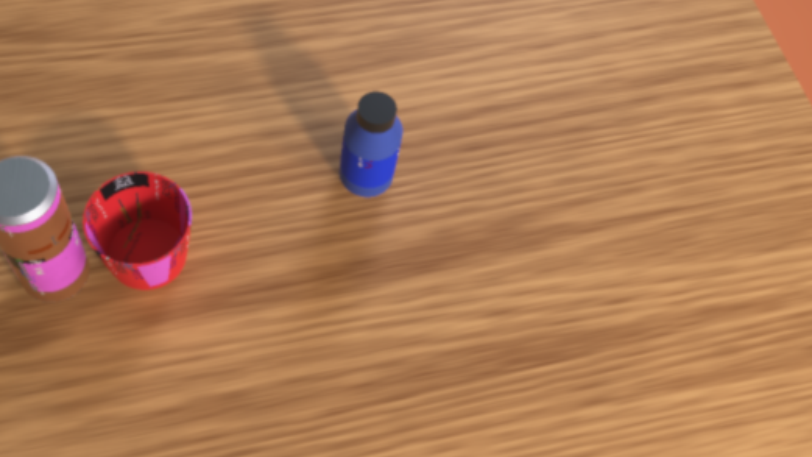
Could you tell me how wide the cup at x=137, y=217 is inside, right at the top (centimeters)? 7.6
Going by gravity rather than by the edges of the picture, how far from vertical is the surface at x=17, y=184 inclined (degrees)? 90
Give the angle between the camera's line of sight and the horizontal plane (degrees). 61
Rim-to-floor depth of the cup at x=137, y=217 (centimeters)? 5.8
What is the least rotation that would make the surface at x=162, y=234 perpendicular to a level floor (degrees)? 90
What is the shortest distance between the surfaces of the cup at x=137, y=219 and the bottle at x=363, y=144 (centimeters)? 13.1
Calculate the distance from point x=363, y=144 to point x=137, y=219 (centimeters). 19.3
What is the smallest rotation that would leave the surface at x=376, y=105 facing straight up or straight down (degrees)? 0
